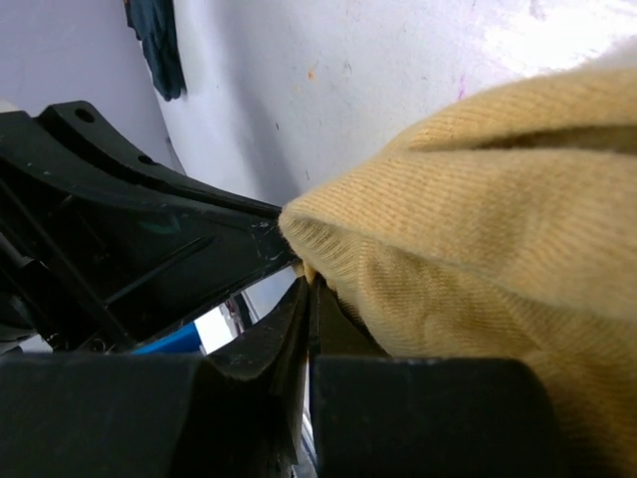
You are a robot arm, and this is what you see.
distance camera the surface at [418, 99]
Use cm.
~7.3 cm
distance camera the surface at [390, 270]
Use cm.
~9.0 cm
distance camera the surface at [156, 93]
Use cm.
~60.2 cm
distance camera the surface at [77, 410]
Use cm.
~3.1 cm
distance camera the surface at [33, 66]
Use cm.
~53.8 cm
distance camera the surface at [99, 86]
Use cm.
~59.1 cm
